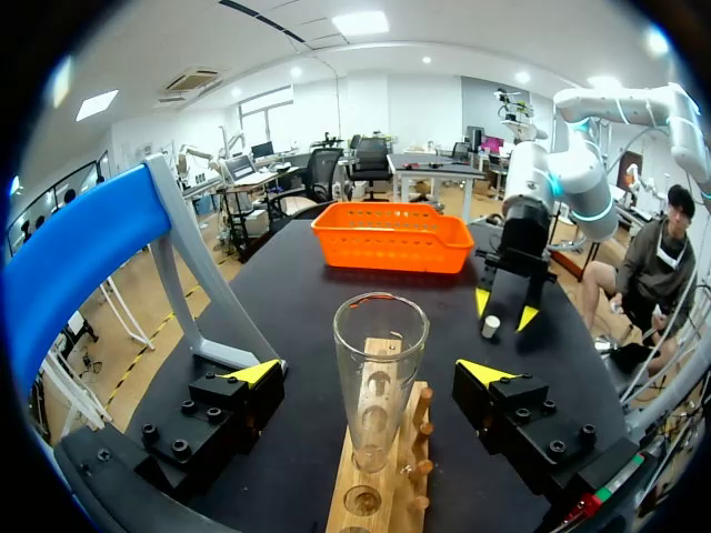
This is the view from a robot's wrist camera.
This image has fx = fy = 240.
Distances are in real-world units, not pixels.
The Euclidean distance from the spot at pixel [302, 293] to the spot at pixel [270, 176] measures 179.6cm.
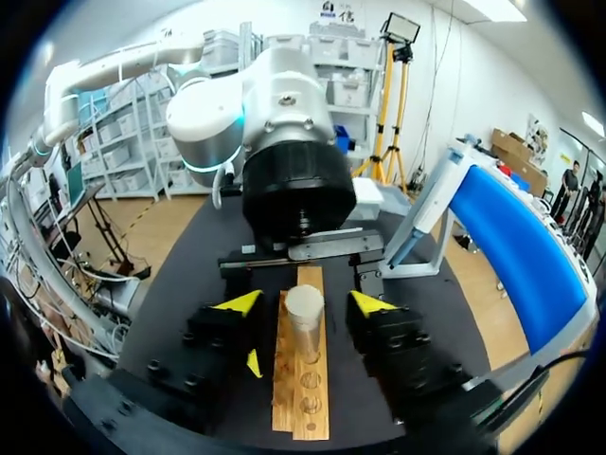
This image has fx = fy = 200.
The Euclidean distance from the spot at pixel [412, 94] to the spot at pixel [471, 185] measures 233.1cm.
